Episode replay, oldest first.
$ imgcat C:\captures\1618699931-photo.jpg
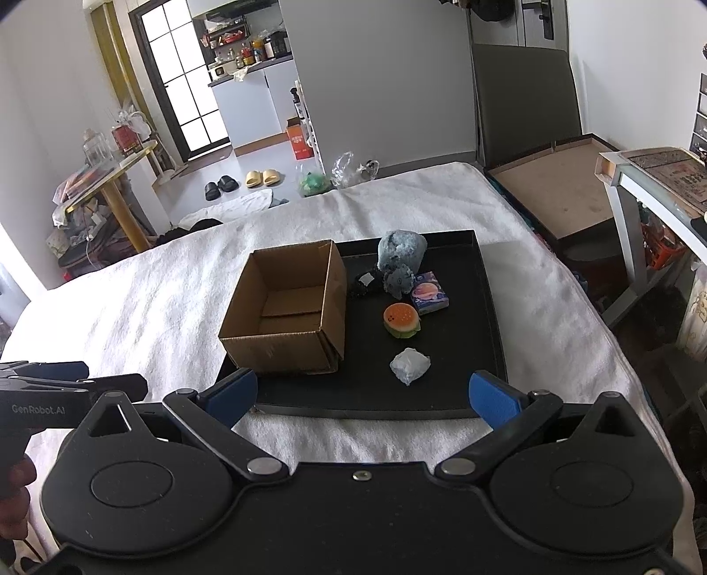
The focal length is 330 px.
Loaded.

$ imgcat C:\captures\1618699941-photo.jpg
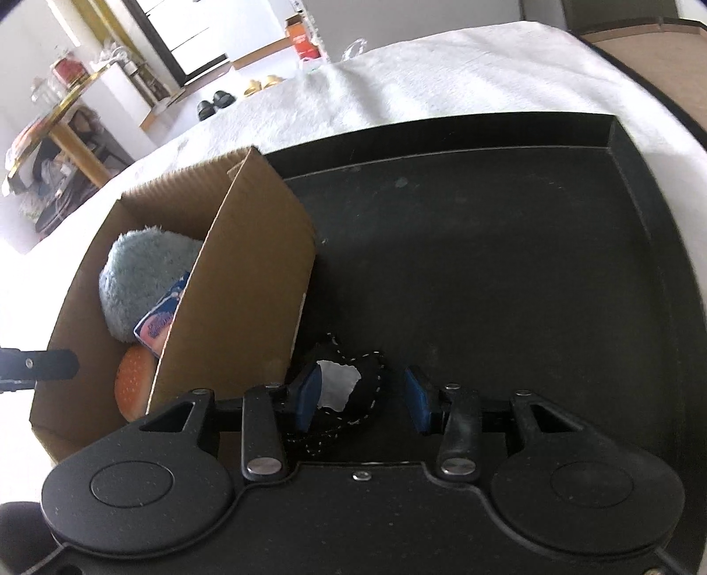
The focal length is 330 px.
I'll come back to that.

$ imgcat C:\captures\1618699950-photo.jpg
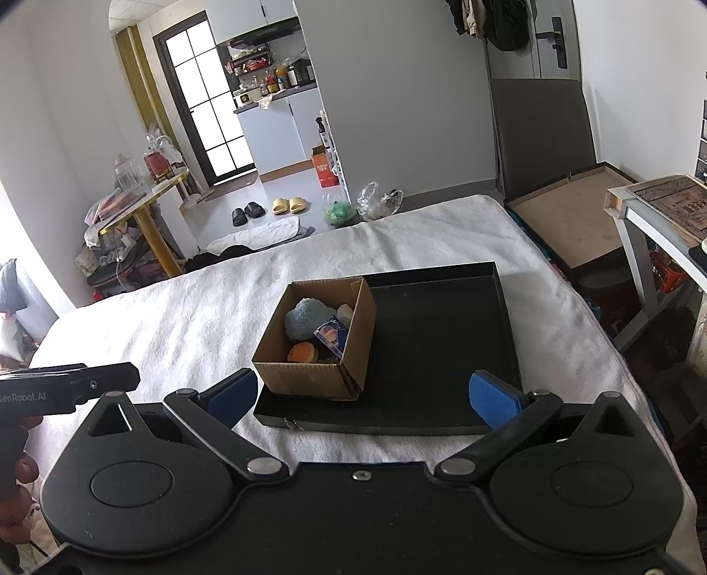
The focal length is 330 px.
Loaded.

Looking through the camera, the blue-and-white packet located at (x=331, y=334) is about 534 mm away.
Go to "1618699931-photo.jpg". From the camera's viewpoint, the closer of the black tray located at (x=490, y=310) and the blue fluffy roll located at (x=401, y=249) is the black tray.
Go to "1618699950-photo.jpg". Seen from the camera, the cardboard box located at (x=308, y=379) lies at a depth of 458 mm.
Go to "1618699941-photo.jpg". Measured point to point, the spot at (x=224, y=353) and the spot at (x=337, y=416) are 61 mm apart.
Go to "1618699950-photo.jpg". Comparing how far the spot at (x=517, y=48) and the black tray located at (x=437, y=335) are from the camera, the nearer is the black tray located at (x=437, y=335).
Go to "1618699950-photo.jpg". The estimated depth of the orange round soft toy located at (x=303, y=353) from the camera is 537 mm.
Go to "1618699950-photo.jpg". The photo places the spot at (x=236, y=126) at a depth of 2839 mm.
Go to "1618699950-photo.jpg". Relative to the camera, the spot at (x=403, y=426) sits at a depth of 441 mm.
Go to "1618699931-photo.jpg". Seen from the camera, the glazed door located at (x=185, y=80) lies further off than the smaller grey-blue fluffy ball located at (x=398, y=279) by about 1833 mm.
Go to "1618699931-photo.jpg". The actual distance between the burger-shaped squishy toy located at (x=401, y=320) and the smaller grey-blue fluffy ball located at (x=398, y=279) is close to 81 mm.
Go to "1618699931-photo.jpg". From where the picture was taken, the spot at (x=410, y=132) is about 1619 mm away.
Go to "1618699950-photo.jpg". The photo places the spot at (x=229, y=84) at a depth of 2532 mm.
